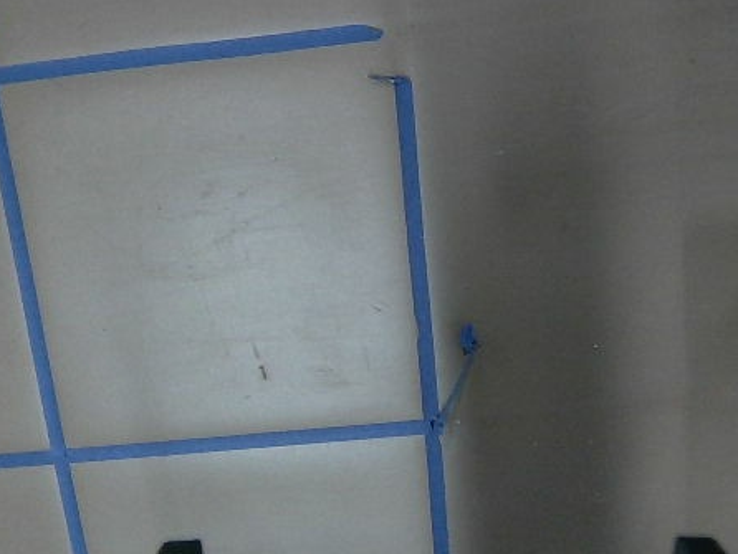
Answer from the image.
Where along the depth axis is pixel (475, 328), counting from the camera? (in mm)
465 millimetres.
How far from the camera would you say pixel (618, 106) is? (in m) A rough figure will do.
0.43 metres.
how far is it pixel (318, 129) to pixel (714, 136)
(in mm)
226 millimetres.
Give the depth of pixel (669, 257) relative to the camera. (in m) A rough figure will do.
0.45 metres.
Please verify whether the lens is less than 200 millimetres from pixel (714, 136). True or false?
False.
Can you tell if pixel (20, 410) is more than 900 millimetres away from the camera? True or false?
False.
